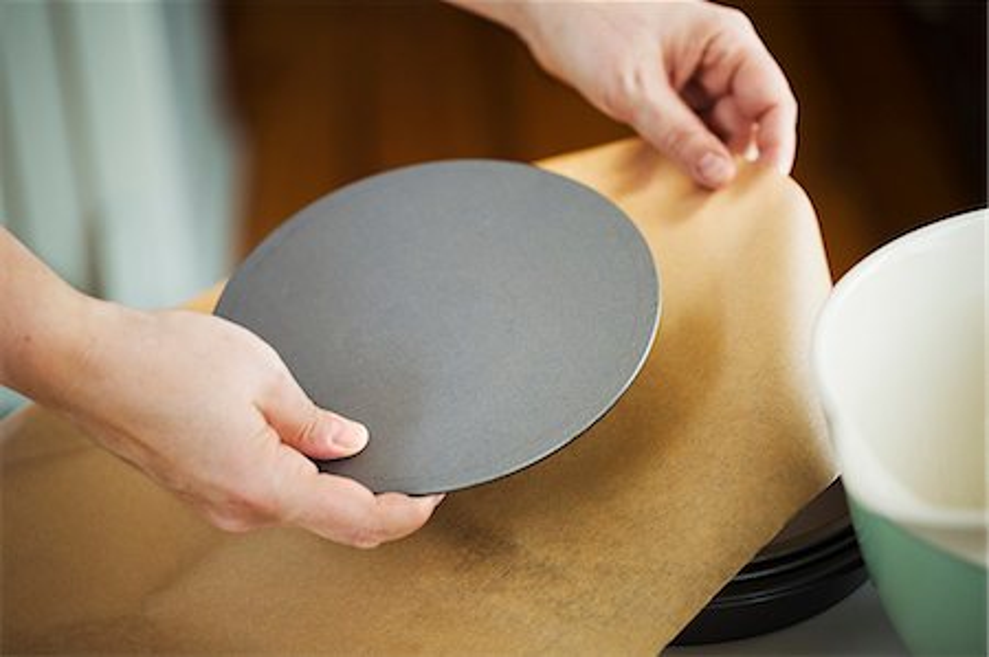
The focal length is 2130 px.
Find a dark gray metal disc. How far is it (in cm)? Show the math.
Location: (453, 315)
Edge pixels: (220, 315), (656, 315)
Size in pixels = 656 - 220 = 436 px
Physical size ~ 19.3 cm
Distance from the camera = focal length * physical size / size in pixels = 2130 * 19.3 / 436 = 94.3 cm
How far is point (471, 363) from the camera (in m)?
0.916
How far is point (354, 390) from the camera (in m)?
0.921
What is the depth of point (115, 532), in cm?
97.4
